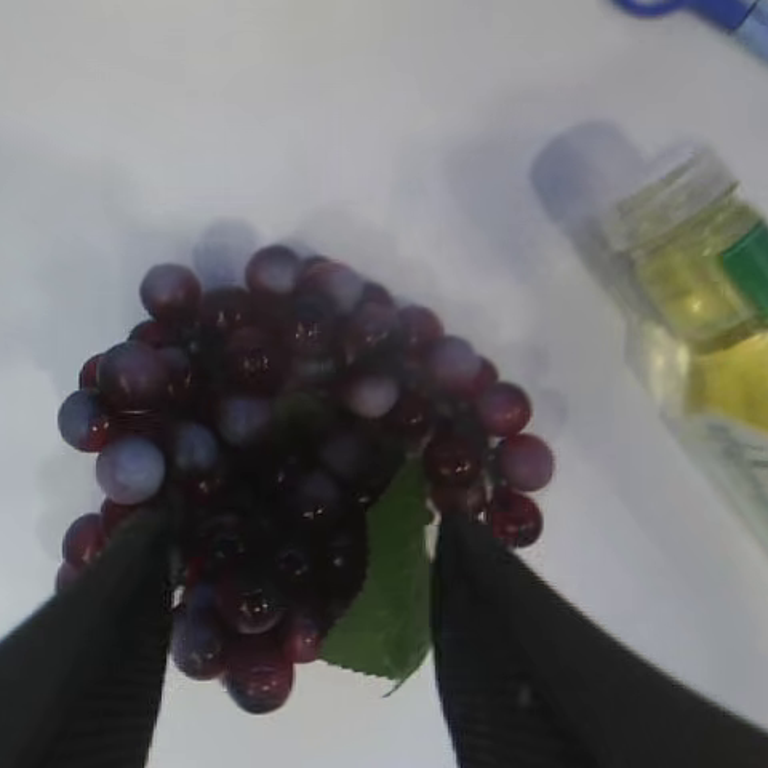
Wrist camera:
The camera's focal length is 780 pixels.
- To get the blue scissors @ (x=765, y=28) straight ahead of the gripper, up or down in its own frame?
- up
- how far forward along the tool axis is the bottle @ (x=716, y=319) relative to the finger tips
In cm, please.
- 13.7 cm
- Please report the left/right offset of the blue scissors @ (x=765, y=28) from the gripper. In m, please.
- right 0.169 m
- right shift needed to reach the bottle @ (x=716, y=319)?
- yes
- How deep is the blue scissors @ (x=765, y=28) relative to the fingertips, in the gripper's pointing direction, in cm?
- 21.1 cm
